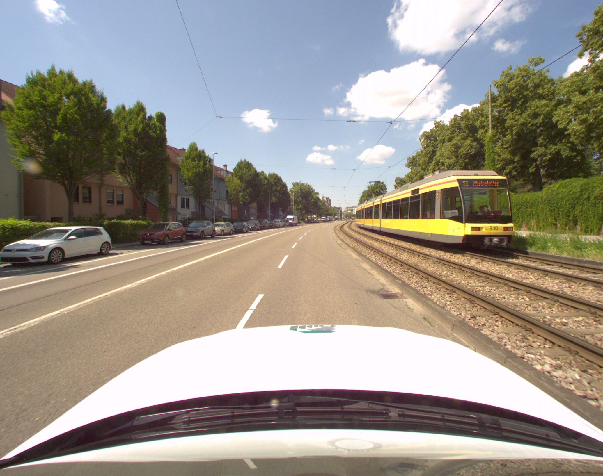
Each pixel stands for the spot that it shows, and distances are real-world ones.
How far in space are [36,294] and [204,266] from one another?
12.9 feet

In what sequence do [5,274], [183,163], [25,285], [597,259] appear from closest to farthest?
1. [25,285]
2. [597,259]
3. [5,274]
4. [183,163]

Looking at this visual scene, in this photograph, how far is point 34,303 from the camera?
566 centimetres

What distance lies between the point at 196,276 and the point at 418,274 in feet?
19.3

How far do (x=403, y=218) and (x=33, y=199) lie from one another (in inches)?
1052

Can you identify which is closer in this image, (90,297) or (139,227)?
(90,297)

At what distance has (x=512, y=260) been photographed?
833cm

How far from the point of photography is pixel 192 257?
38.8ft

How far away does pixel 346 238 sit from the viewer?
20.1 metres

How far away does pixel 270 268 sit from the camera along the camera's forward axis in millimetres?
8870

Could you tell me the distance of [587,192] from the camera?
14570 mm

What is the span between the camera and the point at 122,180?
28.3 m

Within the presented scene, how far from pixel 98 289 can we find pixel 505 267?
1058 centimetres

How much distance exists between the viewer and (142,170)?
978 inches

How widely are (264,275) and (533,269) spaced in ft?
23.9

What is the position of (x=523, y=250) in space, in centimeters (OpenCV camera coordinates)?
(859, 46, 1072)

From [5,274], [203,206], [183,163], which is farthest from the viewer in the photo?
[203,206]

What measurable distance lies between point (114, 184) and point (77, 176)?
11.8 m

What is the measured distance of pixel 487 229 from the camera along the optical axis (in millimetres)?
9859

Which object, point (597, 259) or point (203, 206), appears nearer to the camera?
point (597, 259)

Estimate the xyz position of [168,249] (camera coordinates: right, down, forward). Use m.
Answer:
(-7.52, 0.57, 16.31)

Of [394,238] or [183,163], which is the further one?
[183,163]

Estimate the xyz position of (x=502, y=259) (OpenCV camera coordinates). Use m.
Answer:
(6.31, 0.65, 8.77)
